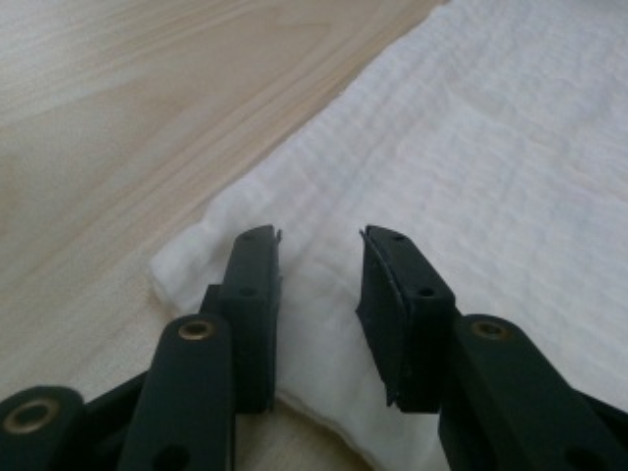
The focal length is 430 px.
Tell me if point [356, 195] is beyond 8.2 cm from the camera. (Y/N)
Y
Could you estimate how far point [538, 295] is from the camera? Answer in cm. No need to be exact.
Estimated at 14 cm.
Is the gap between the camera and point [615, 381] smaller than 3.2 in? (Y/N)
N
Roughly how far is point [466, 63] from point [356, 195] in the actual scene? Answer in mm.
Just about 103 mm.
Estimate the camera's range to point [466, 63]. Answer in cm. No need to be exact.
The depth is 19 cm.
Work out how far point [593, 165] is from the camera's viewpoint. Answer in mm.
Somewhere near 178 mm.
